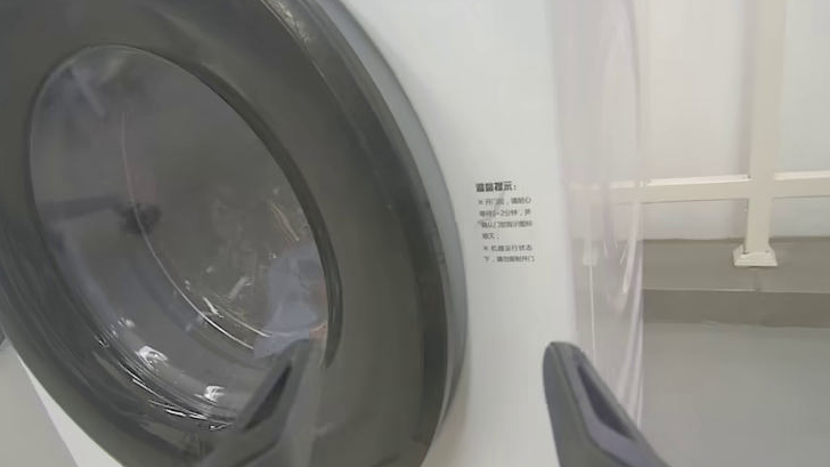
Query: Check the length of the printed notice near column 506, row 219. Round it.
Result: 2 in
Query: Is the printed notice near column 506, row 219's width under 3 in? Reply YES or NO.
Result: YES
Query: what is distance of the printed notice near column 506, row 219 to the camera
Round it.
Result: 12 in
